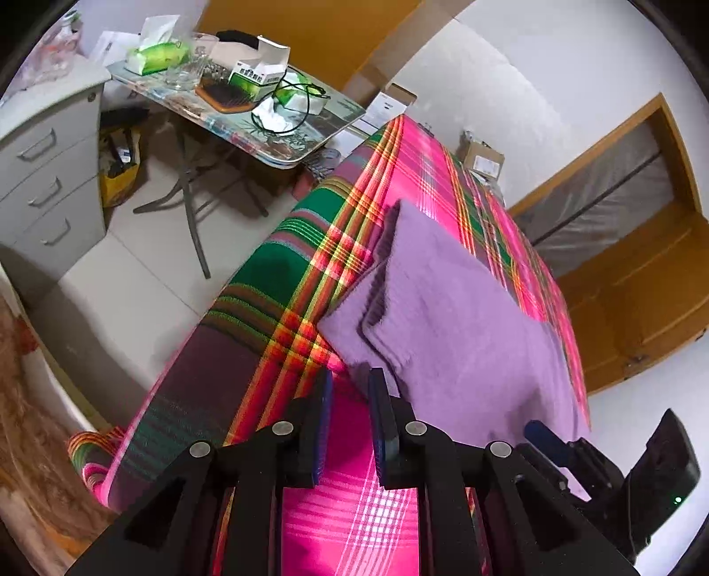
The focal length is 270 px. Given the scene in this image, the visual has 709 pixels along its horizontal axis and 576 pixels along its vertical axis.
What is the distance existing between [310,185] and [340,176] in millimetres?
1020

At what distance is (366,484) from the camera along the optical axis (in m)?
0.115

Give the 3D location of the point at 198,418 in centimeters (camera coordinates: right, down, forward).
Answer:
(-6.2, 4.6, 9.0)

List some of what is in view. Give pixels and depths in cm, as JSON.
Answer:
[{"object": "folded purple knit garment", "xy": [465, 328], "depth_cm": 19.6}, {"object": "pink-and-green plaid bedspread", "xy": [284, 310], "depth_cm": 13.4}]

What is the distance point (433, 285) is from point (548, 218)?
1.907 meters

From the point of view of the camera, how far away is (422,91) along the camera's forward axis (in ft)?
3.423

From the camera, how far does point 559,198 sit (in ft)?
4.377

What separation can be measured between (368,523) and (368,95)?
1.418m

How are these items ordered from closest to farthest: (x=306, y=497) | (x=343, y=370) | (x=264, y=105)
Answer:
(x=306, y=497), (x=343, y=370), (x=264, y=105)

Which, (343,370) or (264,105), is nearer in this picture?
(343,370)

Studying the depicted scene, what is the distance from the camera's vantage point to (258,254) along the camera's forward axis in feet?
0.474

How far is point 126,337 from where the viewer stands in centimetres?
57.8

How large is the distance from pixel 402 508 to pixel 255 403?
98mm

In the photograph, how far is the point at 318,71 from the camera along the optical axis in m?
0.682

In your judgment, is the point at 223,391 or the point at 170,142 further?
the point at 170,142

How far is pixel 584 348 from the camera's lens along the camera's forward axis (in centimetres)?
114.5

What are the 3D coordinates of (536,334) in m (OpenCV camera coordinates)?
(0.231, 0.038, 0.287)

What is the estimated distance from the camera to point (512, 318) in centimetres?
25.9
